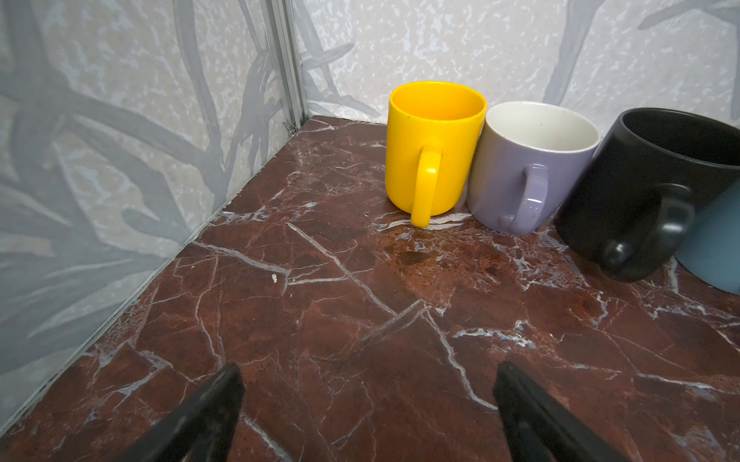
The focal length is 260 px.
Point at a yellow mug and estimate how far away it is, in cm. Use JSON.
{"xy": [433, 147], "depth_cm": 19.6}
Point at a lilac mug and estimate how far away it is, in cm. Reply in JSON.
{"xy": [528, 168], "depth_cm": 19.3}
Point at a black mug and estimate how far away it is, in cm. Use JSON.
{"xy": [648, 188], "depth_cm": 17.5}
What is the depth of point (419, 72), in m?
0.387
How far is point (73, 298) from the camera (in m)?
0.222
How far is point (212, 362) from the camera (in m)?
0.176
